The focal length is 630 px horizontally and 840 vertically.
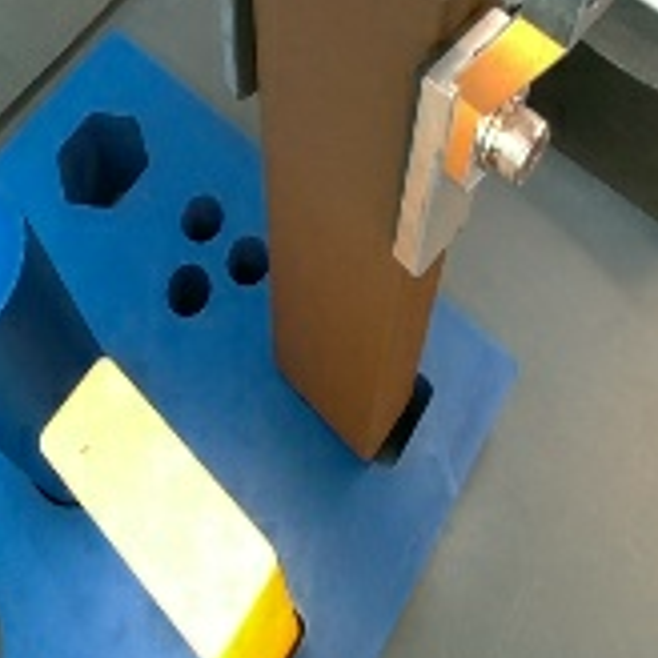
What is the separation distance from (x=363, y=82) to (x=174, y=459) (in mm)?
71

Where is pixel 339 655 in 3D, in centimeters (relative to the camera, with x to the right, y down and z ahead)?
(0.3, 8.1, 21.5)

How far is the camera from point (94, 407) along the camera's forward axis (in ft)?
0.445

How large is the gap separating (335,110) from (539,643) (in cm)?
20.0

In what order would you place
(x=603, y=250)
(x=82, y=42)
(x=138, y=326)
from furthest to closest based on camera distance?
(x=82, y=42), (x=603, y=250), (x=138, y=326)

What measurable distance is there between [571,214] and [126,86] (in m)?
0.231

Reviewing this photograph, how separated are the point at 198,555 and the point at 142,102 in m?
0.211

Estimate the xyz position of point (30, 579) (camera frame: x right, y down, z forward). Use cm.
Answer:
(-10.6, 6.7, 22.2)

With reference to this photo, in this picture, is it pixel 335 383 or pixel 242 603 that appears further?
pixel 335 383

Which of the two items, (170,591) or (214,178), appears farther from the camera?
(214,178)

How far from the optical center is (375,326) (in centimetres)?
17.6

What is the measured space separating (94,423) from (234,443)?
106 mm

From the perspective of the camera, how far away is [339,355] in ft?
0.661

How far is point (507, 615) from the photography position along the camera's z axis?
26.8cm

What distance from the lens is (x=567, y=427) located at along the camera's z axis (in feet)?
0.961

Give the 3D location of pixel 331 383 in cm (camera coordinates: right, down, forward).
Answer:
(0.0, 1.4, 21.7)

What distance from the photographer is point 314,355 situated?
214mm

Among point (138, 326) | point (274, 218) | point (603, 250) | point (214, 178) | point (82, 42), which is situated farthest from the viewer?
point (82, 42)

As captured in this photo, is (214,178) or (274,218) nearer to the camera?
(274,218)

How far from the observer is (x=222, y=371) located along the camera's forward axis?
0.247m

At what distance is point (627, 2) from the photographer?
1.175 feet

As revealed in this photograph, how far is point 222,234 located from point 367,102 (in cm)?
14.7

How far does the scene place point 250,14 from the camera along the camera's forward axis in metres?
0.146
